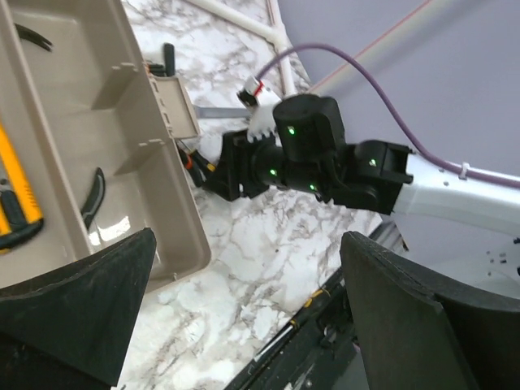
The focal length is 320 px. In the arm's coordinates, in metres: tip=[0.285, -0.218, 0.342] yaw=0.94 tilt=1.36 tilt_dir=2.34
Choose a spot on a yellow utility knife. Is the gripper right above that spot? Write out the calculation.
Yellow utility knife: pixel (20, 213)
Going straight down, the gripper lands at: (94, 302)
Offset right in the image ≈ -0.092 m
Offset up in the image ≈ 0.047 m
Image right, in the arm's axes = (cos(yaw), sin(yaw)) = (cos(0.94), sin(0.94)) = (0.590, 0.808)
Image up, in the arm's axes = (-sin(yaw), cos(yaw)) = (-0.808, 0.590)
Move = offset right * image right + offset up * image up = -0.092 * (0.590, 0.808) + 0.047 * (-0.808, 0.590) = (-0.092, -0.047) m
New position = tip + move = (0.285, -0.218) + (-0.092, -0.047) = (0.193, -0.265) m
Distance to move = sqrt((-0.092)^2 + (-0.047)^2) = 0.103 m
Lined up (within 0.02 m)? 0.103 >= 0.02, so no
